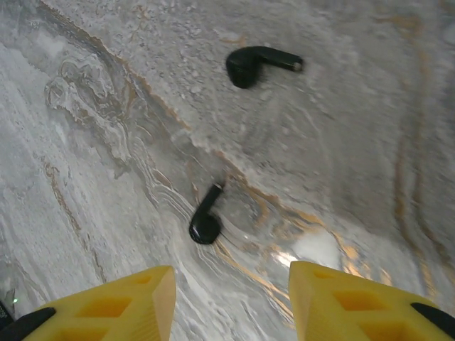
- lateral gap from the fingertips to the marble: left: 66 mm
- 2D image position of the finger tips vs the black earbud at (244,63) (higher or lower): lower
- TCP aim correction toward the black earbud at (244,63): right: 6 mm, up: 63 mm
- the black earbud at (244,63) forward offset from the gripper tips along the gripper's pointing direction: 55 mm
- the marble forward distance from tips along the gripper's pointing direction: 101 mm
